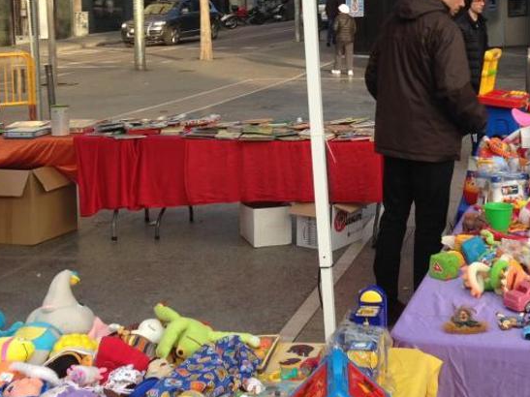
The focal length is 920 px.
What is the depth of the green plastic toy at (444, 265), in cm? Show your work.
Opposite edges: (429, 264), (465, 264)
Actual size ≈ 15.1 cm
Apparent size = 465 - 429 = 36 px
Distance from the camera = focal length * actual size / apparent size = 920 * 15.1 / 36 = 385.9 cm
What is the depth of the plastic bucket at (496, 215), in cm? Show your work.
Opposite edges: (501, 201), (501, 232)
Actual size ≈ 15.0 cm
Apparent size = 232 - 201 = 31 px
Distance from the camera = focal length * actual size / apparent size = 920 * 15.0 / 31 = 445.2 cm
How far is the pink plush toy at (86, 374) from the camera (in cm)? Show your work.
Opposite edges: (66, 373), (103, 377)
Actual size ≈ 13.0 cm
Apparent size = sqrt((103 - 66)^2 + (377 - 373)^2) = 37 px
Distance from the camera = focal length * actual size / apparent size = 920 * 13.0 / 37 = 323.2 cm
